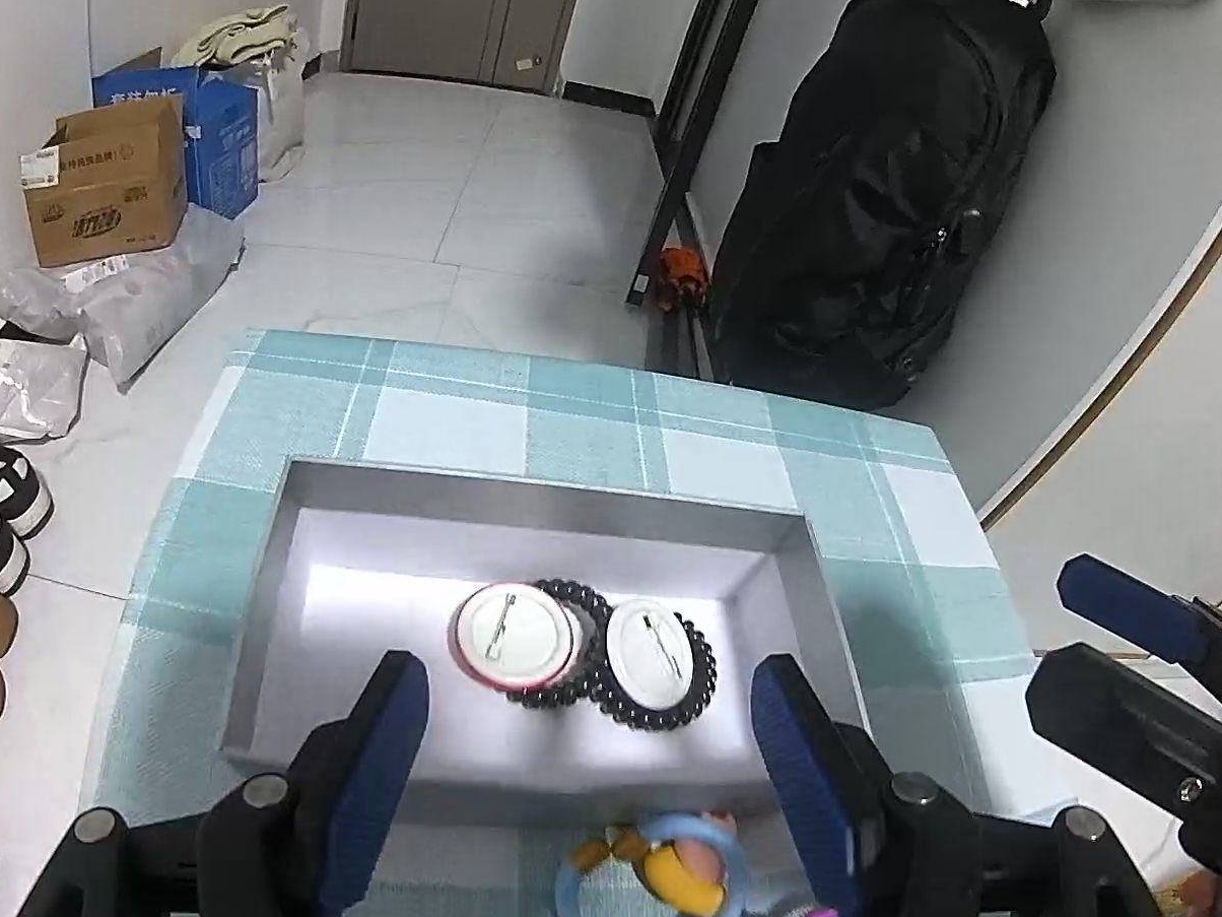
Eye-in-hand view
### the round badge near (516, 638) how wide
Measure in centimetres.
~4.1cm

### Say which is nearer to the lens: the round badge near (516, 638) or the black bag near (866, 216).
The round badge

